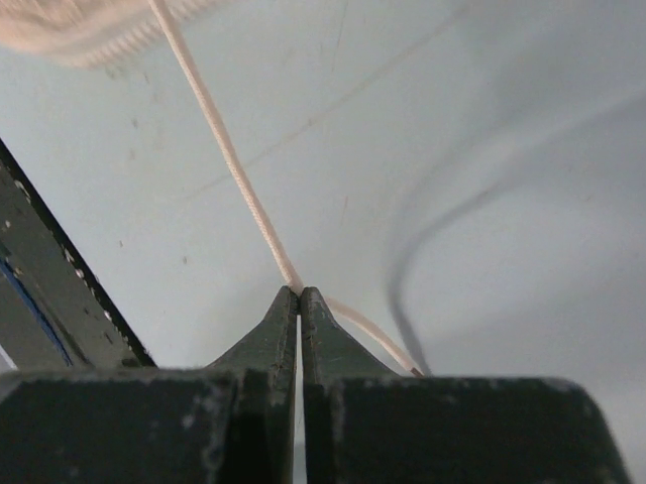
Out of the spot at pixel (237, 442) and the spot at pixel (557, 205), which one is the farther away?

spot at pixel (557, 205)

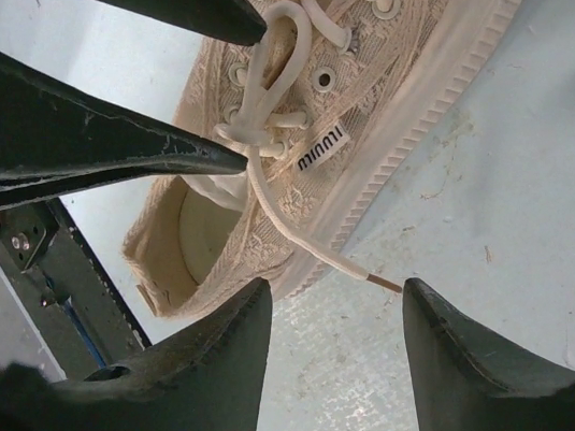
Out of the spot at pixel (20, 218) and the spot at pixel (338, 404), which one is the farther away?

spot at pixel (20, 218)

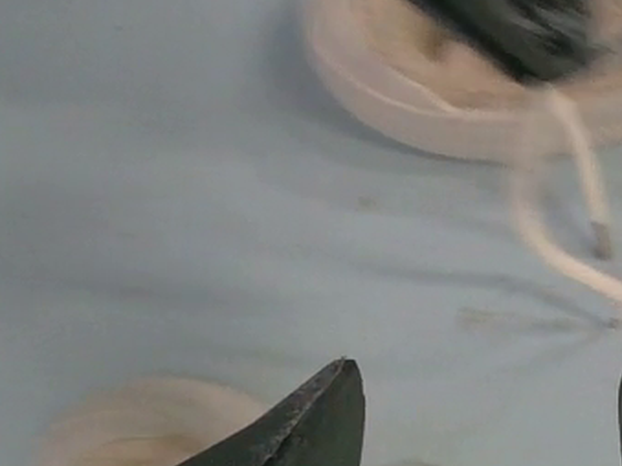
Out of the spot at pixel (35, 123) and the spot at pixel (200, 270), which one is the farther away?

spot at pixel (35, 123)

